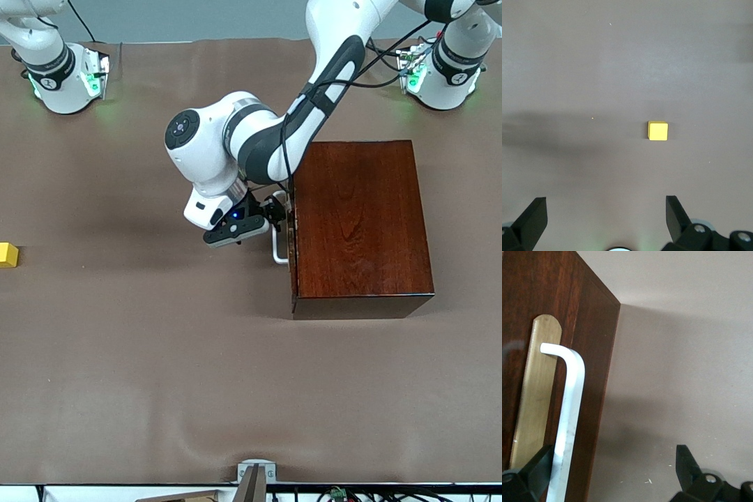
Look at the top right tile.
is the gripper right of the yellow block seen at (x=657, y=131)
no
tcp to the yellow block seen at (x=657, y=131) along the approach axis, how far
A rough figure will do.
roughly 41 centimetres
